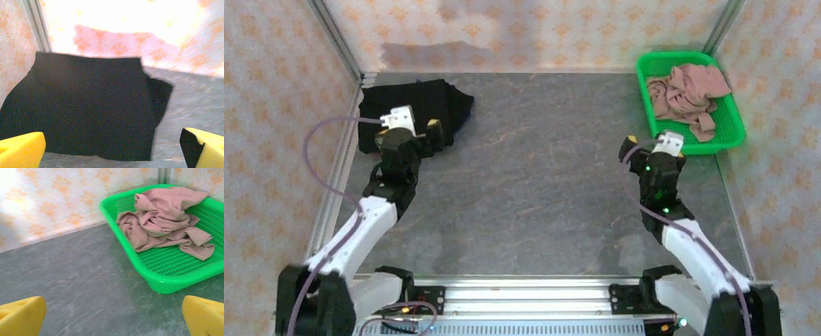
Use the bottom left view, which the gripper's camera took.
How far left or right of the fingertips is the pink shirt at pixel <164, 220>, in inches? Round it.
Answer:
5 inches to the right, approximately.
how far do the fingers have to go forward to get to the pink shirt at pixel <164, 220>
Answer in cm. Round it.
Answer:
27 centimeters from the fingertips.
